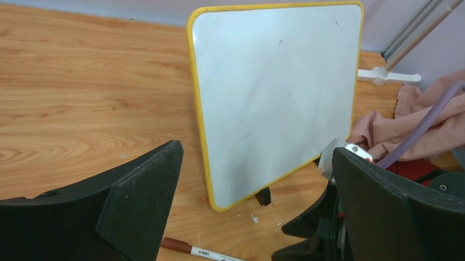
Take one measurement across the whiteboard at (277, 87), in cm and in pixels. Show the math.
True span ≈ 27.4 cm
Edge pixels: (274, 5), (282, 176)
Apparent span = √((282 − 274)² + (176 − 5)²) = 171 px
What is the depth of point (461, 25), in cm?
76.0
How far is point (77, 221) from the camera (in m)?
0.064
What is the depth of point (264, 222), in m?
0.425
